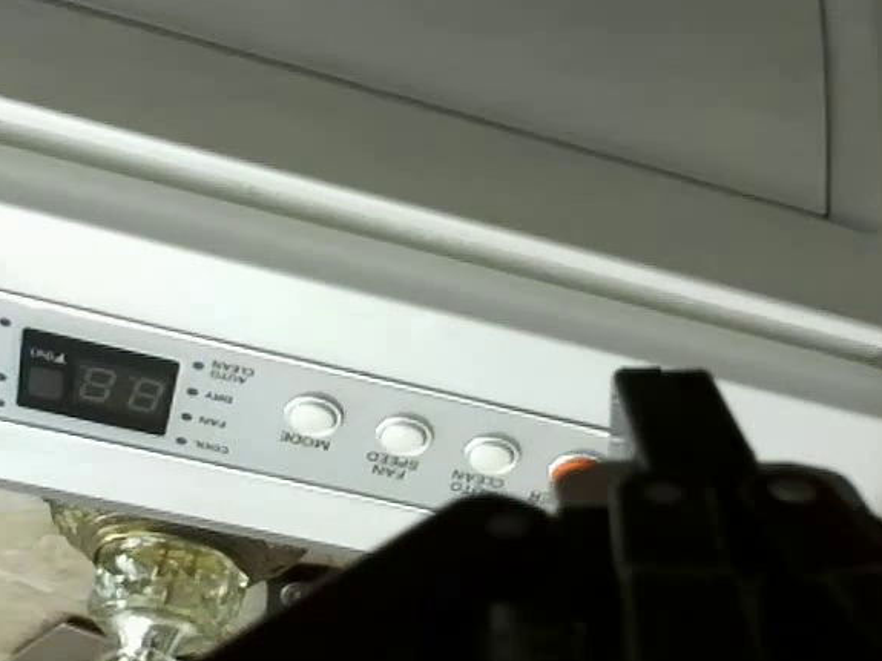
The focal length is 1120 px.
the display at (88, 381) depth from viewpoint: 29.9 cm.
